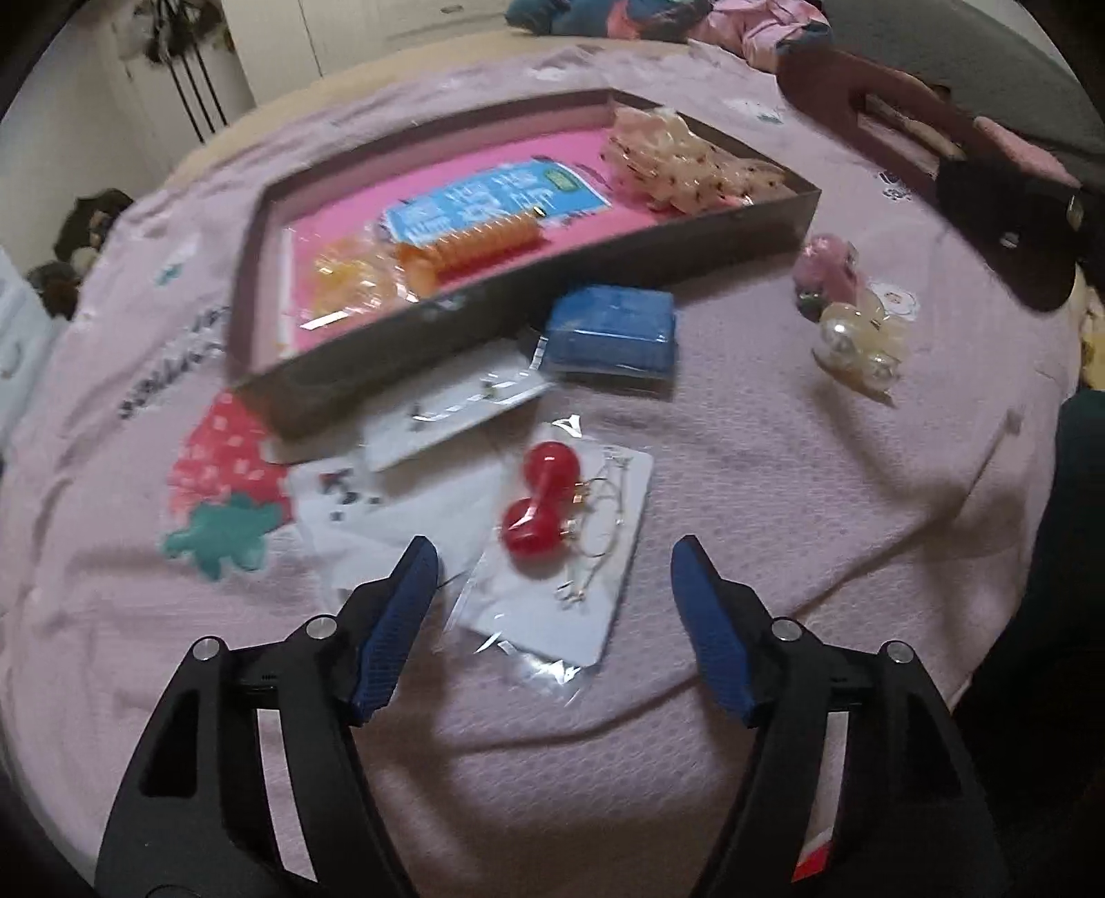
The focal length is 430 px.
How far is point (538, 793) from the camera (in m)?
0.09
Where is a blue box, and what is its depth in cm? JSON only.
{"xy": [610, 329], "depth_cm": 13.6}
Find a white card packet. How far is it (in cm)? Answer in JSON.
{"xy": [449, 410], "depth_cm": 13.8}
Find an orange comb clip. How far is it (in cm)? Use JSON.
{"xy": [477, 245], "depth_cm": 18.6}
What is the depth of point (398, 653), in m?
0.08
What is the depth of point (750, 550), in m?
0.12
